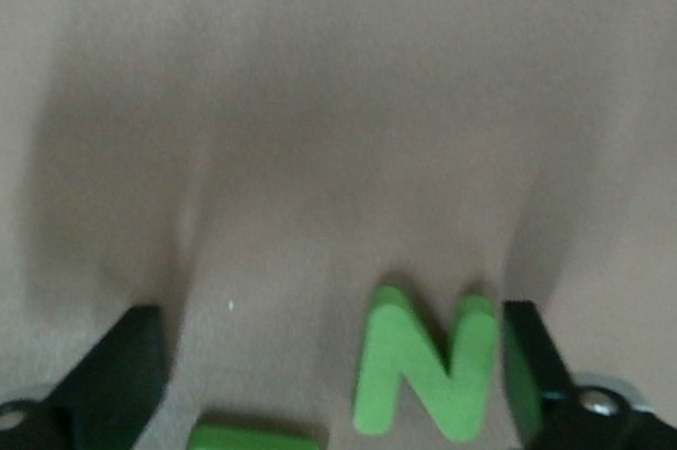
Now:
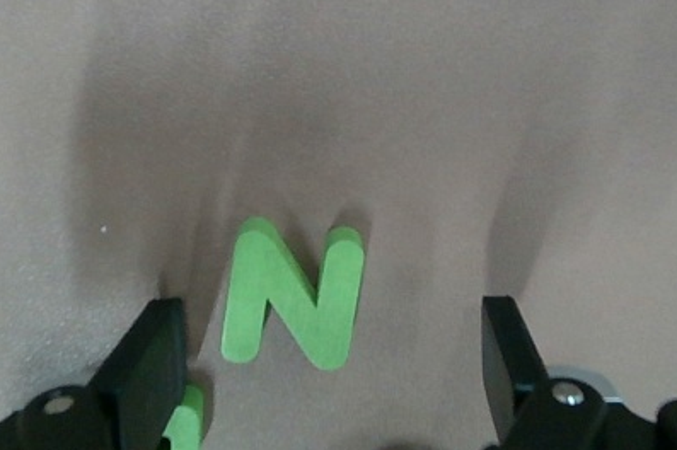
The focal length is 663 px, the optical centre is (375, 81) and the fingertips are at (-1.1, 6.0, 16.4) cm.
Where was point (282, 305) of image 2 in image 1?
[416, 377]
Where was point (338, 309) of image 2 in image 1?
[472, 381]
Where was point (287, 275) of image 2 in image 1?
[423, 350]
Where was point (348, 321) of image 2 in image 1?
[484, 395]
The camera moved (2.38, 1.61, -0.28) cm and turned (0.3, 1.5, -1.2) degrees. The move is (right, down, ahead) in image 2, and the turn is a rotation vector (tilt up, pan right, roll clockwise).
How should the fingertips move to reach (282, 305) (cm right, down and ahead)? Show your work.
In image 1: (416, 377)
Lens distortion: small
Without the rotation = (416, 377) rotated by (-0.3, -1.5, 1.2) degrees = (392, 381)
Parallax in x = 392 - 282 = 110 px
Pixels from centre = 392 - 375 = 17 px
Depth = (focal length * move right - pixels from centre * move ahead) / parallax = (663 * 2.38 - 17 * (-0.28)) / 110 = (1577.94 - (-4.76)) / 110 = 1582.7 / 110 = 14.4 cm
Right of the camera = (x - centre x) * depth / focal length = (282 - 375) * 14.4 / 663 = -2.0 cm
Down from the camera = (y - centre y) * depth / focal length = (305 - 81) * 14.4 / 663 = 4.9 cm
Offset = (right, down, depth) - fingertips = (-2.0, 4.9, 14.4) - (-1.1, 6.0, 16.4) = (-0.9, -1.1, -2.0) cm
Between the fingers? maybe
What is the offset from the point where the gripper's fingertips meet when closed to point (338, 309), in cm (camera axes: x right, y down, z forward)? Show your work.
In image 1: (472, 381)
Lens distortion: small
Without the rotation = (472, 381) rotated by (-0.3, -1.5, 1.2) degrees = (448, 386)
Parallax in x = 448 - 338 = 110 px
Pixels from centre = 448 - 375 = 73 px
Depth = (focal length * move right - pixels from centre * move ahead) / parallax = (663 * 2.38 - 73 * (-0.28)) / 110 = (1577.94 - (-20.44)) / 110 = 1598.38 / 110 = 14.5 cm
Right of the camera = (x - centre x) * depth / focal length = (338 - 375) * 14.5 / 663 = -0.8 cm
Down from the camera = (y - centre y) * depth / focal length = (309 - 81) * 14.5 / 663 = 5.0 cm
Offset = (right, down, depth) - fingertips = (-0.8, 5.0, 14.5) - (-1.1, 6.0, 16.4) = (0.3, -1.0, -1.9) cm
Between the fingers? maybe
